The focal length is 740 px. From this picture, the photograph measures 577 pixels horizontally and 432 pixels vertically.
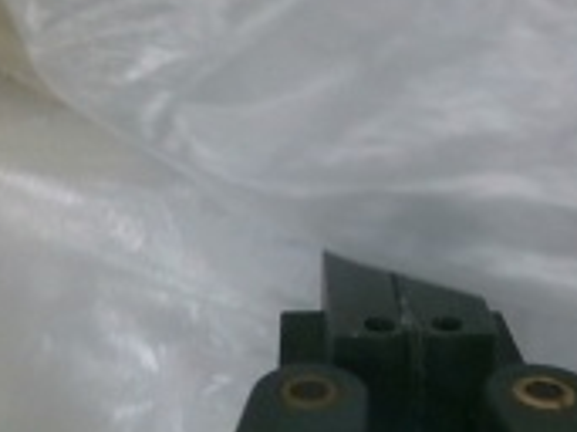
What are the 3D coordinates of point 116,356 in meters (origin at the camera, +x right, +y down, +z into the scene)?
(-0.037, 0.030, 0.159)

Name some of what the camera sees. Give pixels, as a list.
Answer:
- film (480, 109)

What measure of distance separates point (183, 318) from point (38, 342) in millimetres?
34

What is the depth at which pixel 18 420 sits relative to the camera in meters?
0.16

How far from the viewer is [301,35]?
0.15m

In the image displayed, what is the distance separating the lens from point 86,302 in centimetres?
16.5

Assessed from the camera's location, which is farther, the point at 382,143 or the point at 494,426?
the point at 382,143

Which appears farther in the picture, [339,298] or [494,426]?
[339,298]

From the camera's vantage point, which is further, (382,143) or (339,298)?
(382,143)

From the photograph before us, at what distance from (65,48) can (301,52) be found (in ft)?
0.19

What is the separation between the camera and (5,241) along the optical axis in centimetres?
17.3

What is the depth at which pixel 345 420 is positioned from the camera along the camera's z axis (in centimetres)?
6.6

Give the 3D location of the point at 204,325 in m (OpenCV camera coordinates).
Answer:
(-0.018, 0.023, 0.155)

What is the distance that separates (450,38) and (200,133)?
2.19 inches

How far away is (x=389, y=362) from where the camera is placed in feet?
0.27

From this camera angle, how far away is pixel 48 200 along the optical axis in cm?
17.2

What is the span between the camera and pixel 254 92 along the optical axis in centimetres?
15.5

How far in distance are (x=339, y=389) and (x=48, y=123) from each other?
0.13 metres
